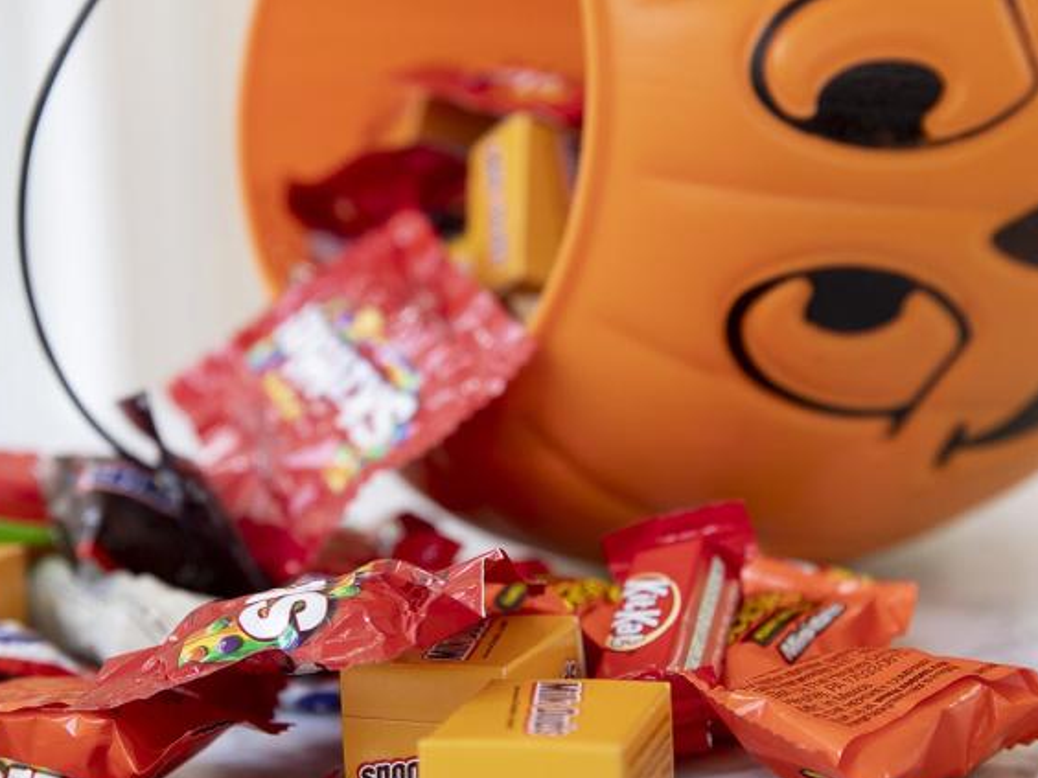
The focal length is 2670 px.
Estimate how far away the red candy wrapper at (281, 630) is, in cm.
43.3
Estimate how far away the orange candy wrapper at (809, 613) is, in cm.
49.6
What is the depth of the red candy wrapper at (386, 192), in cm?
61.3
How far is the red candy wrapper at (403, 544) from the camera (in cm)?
54.8
